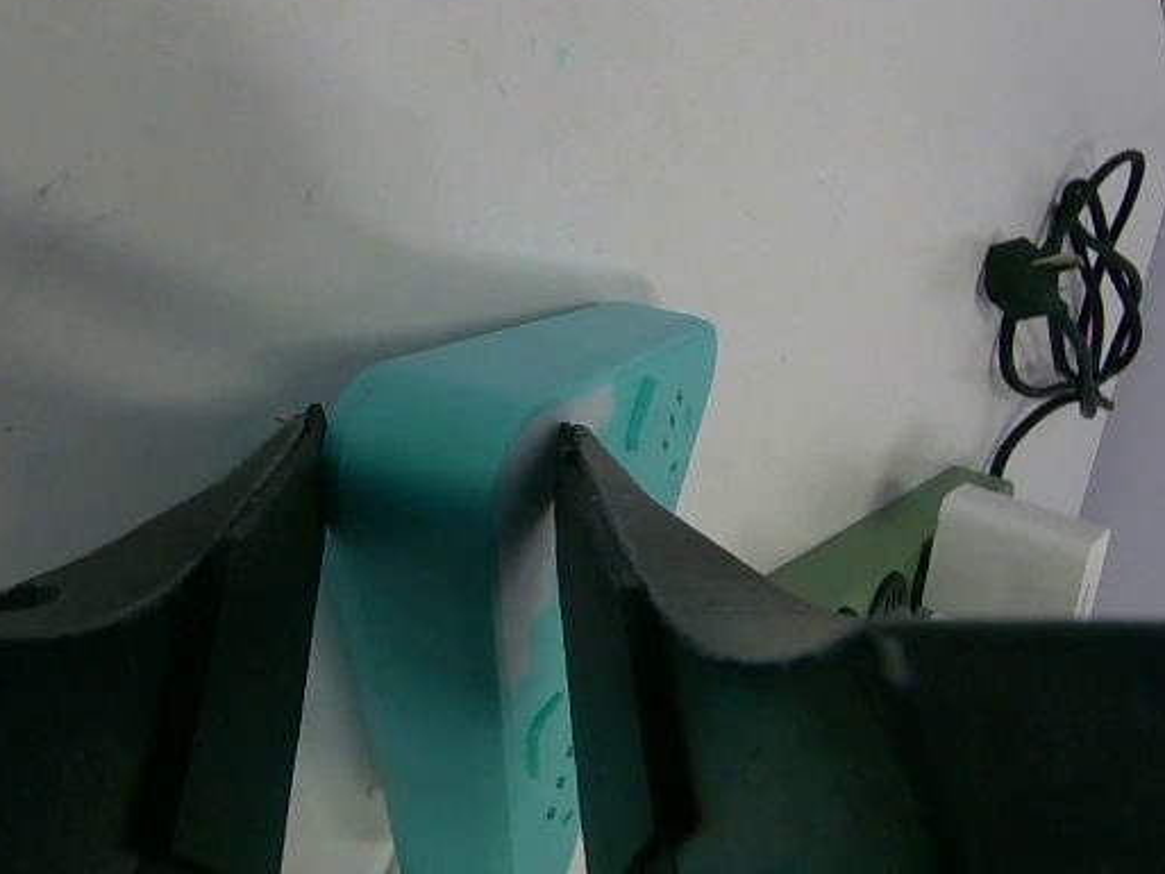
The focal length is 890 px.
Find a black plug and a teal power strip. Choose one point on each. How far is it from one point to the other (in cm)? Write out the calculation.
Black plug: at (1020, 273), depth ≈ 44.1 cm
Teal power strip: at (441, 441), depth ≈ 14.2 cm
Difference in the image plane ≈ 28.1 cm
Depth difference = 44.1 - 14.2 = 29.9 cm
Total distance = √(difference in the image plane² + depth difference²) = √(28.1² + 29.9²) = 41.0 cm
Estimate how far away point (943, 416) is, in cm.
45.4
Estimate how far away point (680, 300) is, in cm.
27.5
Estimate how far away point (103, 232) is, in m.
0.154
